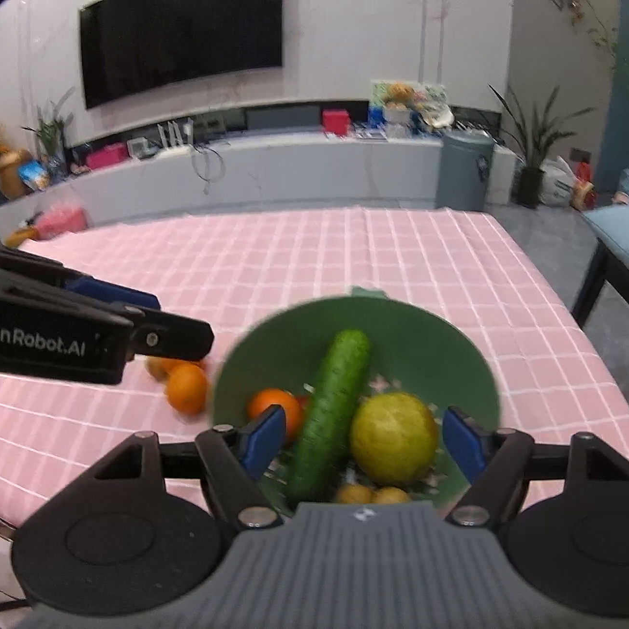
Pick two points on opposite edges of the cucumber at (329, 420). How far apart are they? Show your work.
Real span ≈ 3.5 cm
Endpoints: (304, 412), (351, 427)
Apparent span = √((351 - 304)² + (427 - 412)²) = 49 px
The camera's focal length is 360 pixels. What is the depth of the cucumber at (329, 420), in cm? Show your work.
Depth = focal length × real span / apparent span = 360 × 3.5 / 49 = 25.7 cm
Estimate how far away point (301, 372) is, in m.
0.317
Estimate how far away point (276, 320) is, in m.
0.288
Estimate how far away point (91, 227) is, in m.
1.660
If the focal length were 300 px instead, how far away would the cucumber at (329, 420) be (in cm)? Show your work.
Depth = focal length × real span / apparent span = 300 × 3.5 / 49 = 21.4 cm
